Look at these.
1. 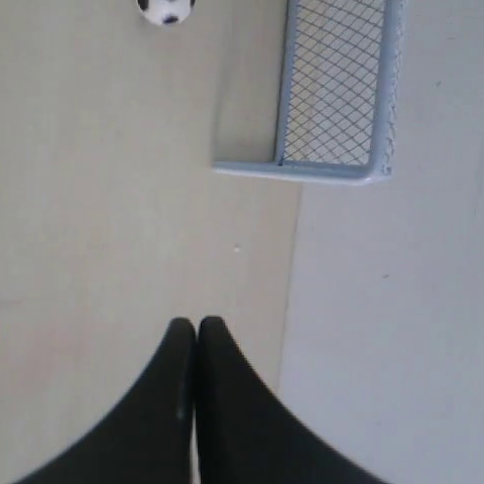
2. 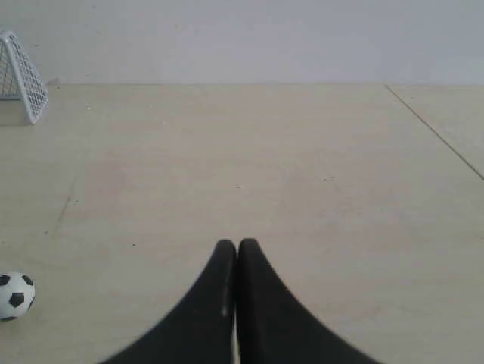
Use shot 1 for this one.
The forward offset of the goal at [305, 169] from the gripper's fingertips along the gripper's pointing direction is 0.21 m.
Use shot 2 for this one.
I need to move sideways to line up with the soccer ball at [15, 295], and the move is 0.17 m to the left.
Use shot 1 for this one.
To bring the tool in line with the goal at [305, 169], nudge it right.
